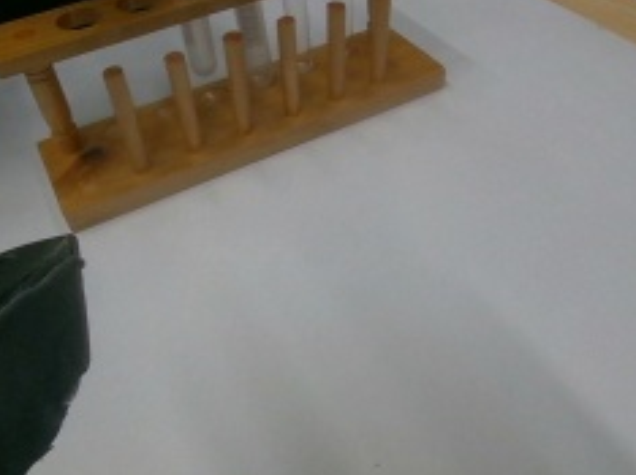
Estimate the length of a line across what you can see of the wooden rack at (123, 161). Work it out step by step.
Physical size ≈ 19.4 cm
Edge pixels: (51, 123), (389, 11)
Apparent size = √((389 - 51)² + (123 - 11)²) = 356 px
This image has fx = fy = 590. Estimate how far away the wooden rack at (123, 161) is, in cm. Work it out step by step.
Depth = focal length × physical size / apparent size = 590 × 19.4 / 356 = 32.2 cm
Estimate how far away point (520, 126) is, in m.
0.348
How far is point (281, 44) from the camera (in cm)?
31.1
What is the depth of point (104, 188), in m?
0.307
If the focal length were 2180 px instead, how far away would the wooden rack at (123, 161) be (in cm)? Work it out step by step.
Depth = focal length × physical size / apparent size = 2180 × 19.4 / 356 = 118.8 cm
